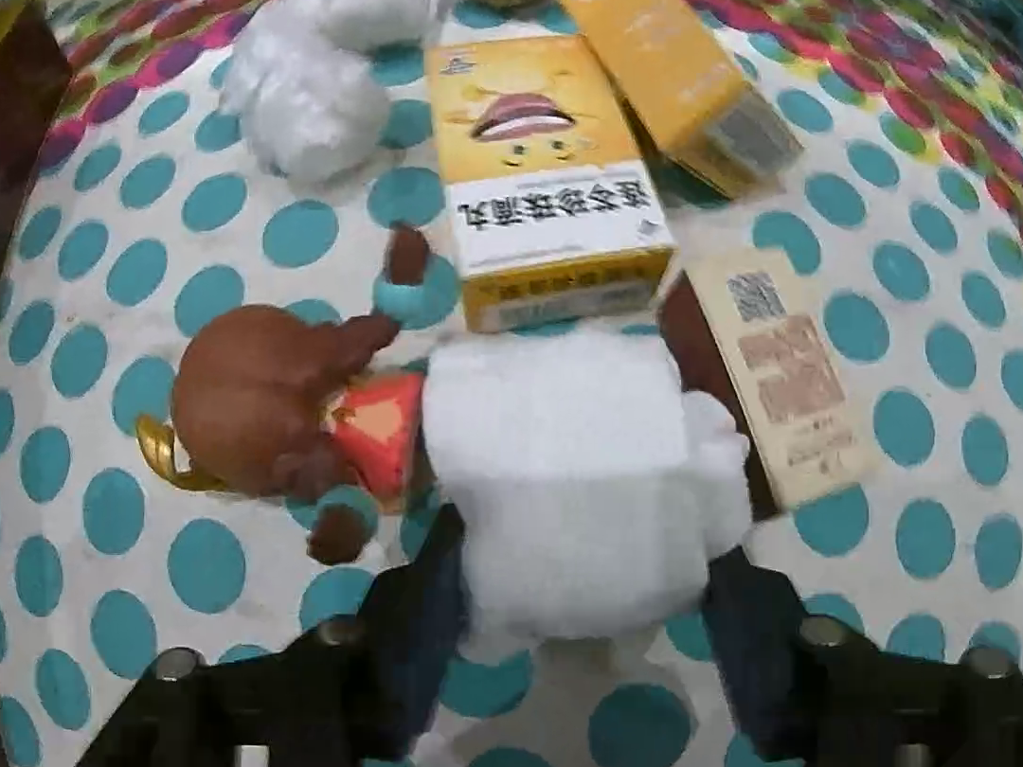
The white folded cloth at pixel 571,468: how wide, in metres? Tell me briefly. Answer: 0.055 m or so.
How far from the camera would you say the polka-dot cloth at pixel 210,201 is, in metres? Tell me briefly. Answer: Looks like 0.157 m.
